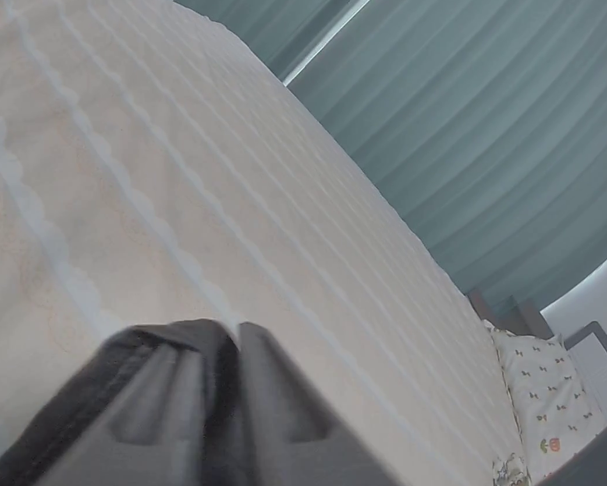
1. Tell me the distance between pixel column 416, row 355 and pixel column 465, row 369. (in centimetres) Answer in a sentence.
In the real scene, pixel column 416, row 355 and pixel column 465, row 369 are separated by 30.1cm, point to point.
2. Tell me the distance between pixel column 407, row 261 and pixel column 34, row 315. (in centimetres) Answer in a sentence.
In the real scene, pixel column 407, row 261 and pixel column 34, row 315 are separated by 76.7cm, point to point.
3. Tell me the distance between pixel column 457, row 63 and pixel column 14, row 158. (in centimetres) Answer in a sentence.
In the real scene, pixel column 457, row 63 and pixel column 14, row 158 are separated by 151.5cm, point to point.
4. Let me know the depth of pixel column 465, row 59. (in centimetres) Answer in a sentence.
Relative to the camera, pixel column 465, row 59 sits at a depth of 113.0cm.
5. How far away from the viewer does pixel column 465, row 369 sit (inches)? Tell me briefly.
Pixel column 465, row 369 appears at a camera distance of 26.0in.
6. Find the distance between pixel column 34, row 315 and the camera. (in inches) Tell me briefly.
The depth of pixel column 34, row 315 is 4.1in.
